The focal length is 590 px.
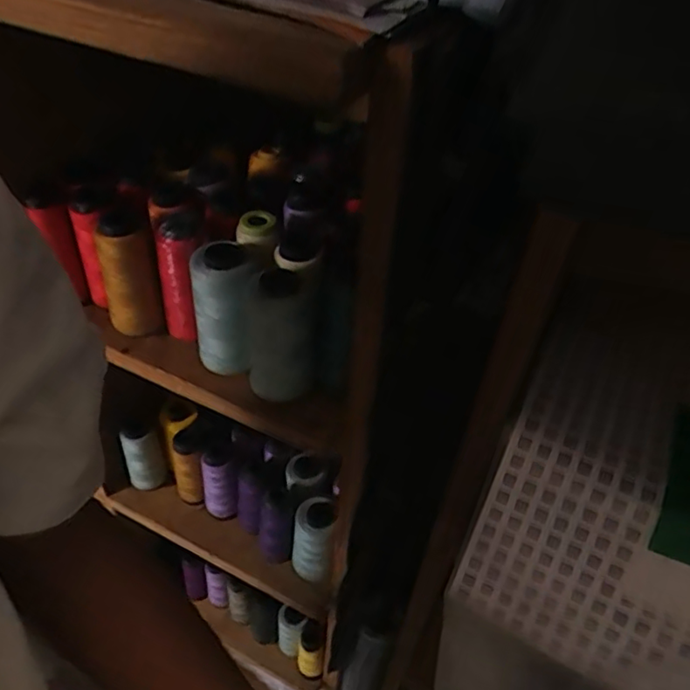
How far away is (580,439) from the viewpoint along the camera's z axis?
37.4 centimetres

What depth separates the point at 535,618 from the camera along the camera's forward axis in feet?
1.250

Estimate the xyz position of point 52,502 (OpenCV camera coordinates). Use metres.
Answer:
(-0.151, 0.082, 0.305)

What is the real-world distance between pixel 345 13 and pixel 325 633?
0.805 meters

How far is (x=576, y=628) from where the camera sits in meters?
0.371

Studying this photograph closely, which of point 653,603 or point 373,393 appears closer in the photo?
point 653,603

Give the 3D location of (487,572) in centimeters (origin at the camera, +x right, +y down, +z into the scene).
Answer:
(9.5, 15.1, 39.2)

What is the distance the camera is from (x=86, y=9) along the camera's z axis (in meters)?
0.313

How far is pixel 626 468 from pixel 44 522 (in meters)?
0.335

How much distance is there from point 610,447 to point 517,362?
0.077 meters

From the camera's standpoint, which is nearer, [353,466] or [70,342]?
[70,342]

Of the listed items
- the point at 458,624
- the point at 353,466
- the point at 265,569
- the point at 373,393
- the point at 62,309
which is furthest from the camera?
the point at 265,569

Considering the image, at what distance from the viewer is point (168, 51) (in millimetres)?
300

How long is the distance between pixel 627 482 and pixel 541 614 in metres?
0.103

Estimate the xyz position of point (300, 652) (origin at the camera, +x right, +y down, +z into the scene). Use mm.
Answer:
(-65, 444, 850)

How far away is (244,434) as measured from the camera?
28.24 inches

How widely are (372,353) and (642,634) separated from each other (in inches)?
9.58

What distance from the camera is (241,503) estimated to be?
27.34 inches

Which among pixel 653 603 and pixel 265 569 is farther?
pixel 265 569

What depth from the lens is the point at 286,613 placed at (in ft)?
2.827

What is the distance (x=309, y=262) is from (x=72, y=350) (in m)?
0.211

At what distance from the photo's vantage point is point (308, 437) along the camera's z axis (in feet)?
1.590

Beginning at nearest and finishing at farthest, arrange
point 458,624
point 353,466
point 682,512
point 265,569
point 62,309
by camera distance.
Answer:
point 62,309, point 682,512, point 458,624, point 353,466, point 265,569
